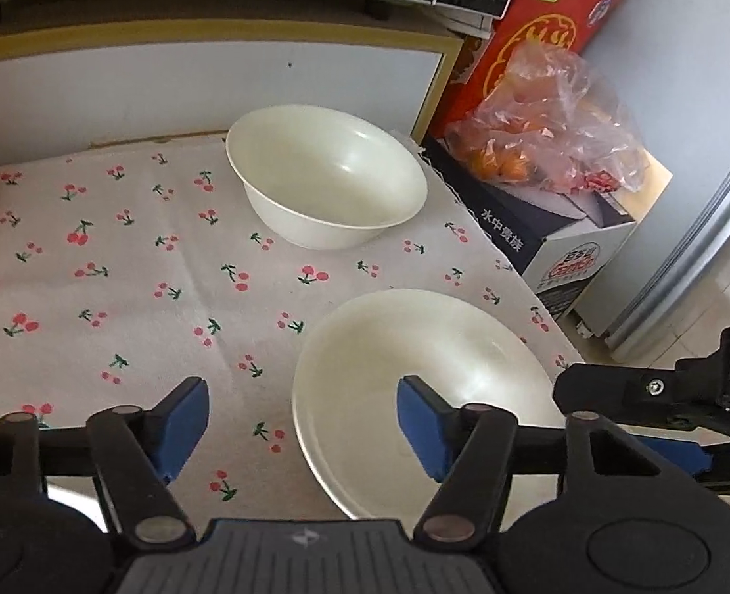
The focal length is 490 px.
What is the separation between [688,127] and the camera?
0.54 m

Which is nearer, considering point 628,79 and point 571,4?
point 571,4

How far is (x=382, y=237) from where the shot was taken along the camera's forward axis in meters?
0.30

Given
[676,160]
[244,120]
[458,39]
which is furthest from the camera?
[676,160]

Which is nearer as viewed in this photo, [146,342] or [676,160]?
[146,342]

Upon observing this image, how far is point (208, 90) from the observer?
0.30 m

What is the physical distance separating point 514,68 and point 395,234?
0.35 m

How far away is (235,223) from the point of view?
26.3 centimetres

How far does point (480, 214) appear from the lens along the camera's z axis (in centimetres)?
55.8

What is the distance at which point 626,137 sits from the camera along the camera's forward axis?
50.5 cm

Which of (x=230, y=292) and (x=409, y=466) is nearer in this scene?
(x=409, y=466)

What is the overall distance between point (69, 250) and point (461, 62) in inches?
19.29

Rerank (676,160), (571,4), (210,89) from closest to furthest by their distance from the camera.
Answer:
1. (210,89)
2. (571,4)
3. (676,160)

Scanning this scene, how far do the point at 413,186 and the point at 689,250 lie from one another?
54.1cm

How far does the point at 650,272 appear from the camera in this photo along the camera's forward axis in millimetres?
652

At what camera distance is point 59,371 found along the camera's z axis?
173 mm

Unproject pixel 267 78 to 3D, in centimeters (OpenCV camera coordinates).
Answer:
(-6.6, -15.5, 31.8)

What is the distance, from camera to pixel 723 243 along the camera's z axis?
0.54 metres

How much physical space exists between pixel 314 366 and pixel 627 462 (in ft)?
0.38

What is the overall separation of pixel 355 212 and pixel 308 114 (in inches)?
2.68

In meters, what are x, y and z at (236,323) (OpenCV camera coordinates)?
(-0.059, 0.013, 0.220)

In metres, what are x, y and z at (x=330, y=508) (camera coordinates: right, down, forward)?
(-0.012, 0.083, 0.179)

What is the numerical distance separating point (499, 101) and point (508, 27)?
9.5cm
